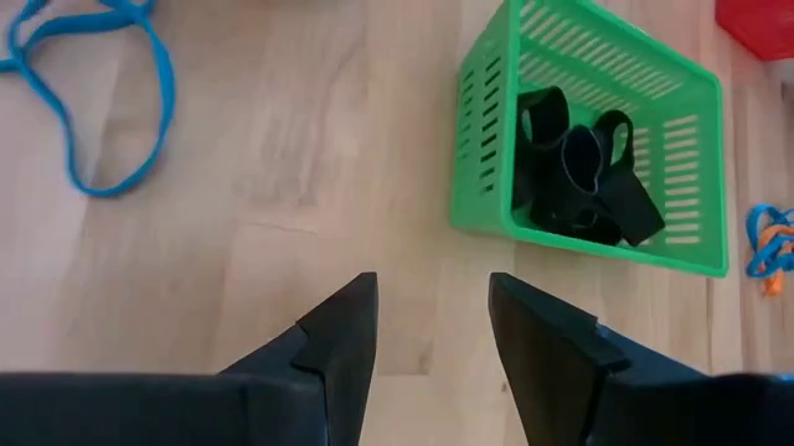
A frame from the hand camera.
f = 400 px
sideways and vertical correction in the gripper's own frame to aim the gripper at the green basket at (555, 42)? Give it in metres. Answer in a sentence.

The alignment correction needed for the green basket at (555, 42) in the end effector's frame is 0.07 metres right and 0.07 metres up.

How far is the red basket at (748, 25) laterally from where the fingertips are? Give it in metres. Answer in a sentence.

Lining my fingers up with the red basket at (748, 25) takes a sideways move of 0.29 metres right.

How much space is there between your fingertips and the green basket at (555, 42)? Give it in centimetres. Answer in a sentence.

Distance from the claw tips to the green basket at (555, 42) is estimated at 16 centimetres.

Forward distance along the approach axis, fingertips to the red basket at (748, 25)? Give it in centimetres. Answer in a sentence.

The red basket at (748, 25) lies ahead of the gripper tips, along the gripper axis, by 28 centimetres.

